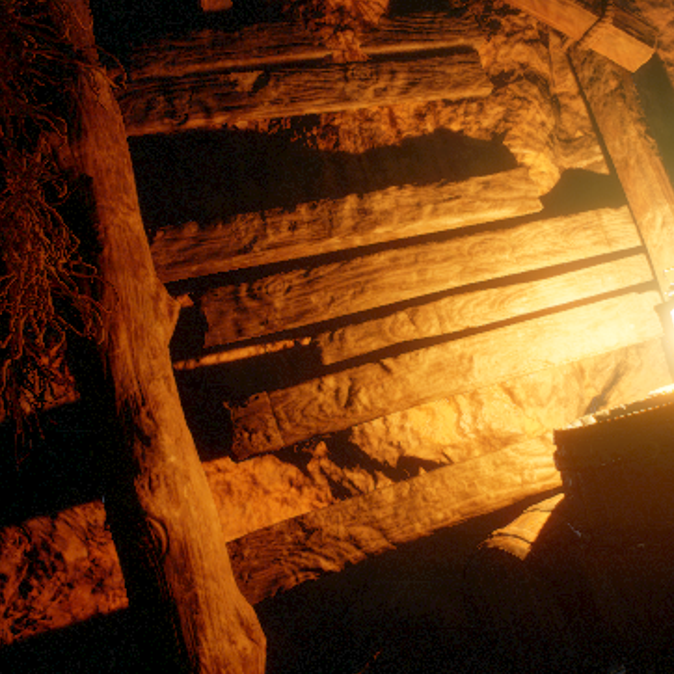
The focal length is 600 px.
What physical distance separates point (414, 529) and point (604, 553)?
0.85 m

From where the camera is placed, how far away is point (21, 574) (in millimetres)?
2535

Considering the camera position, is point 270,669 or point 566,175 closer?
point 270,669

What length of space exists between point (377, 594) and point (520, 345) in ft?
4.78

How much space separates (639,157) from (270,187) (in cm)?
187

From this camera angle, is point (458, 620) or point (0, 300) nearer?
point (0, 300)

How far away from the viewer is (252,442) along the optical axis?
8.05 ft

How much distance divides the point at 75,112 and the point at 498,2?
2.31 meters

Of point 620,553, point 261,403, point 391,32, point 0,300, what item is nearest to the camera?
point 620,553

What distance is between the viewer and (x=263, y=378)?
2984 mm

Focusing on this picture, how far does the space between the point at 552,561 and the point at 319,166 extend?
209 centimetres

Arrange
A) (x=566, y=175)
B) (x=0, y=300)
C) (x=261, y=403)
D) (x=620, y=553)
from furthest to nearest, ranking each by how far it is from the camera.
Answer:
(x=566, y=175), (x=261, y=403), (x=0, y=300), (x=620, y=553)

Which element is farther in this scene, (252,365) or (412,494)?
(252,365)

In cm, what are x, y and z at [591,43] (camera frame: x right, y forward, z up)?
(129, 296, 149)

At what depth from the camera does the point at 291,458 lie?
120 inches

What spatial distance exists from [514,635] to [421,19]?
303 centimetres

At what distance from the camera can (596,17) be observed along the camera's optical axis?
114 inches

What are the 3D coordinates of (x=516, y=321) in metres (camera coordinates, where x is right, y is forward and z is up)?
(0.97, 3.19, 0.09)

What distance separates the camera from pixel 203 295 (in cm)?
256

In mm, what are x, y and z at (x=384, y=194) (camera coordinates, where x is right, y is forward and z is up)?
(231, 2854, 686)

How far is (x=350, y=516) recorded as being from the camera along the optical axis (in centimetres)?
245

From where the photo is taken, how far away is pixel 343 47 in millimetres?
3012

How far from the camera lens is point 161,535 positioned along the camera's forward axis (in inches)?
75.7
